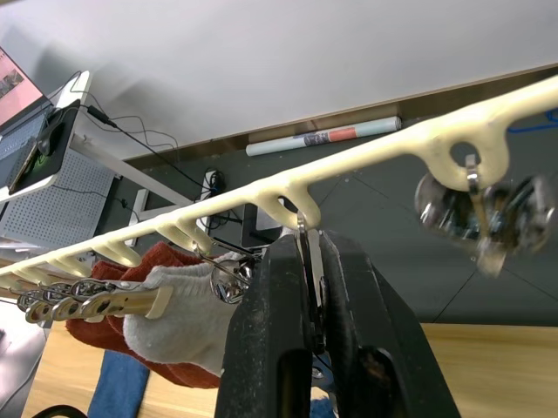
The camera is separated from the point at (60,363) by 20.8 inches.
The range from the camera to the point at (43,98) is 42.7 inches.
The point at (256,200) lies at a distance from the point at (328,135) of about 47.4 inches.
The point at (277,249) and the point at (256,200) differ in depth, and the closer of them is the point at (277,249).
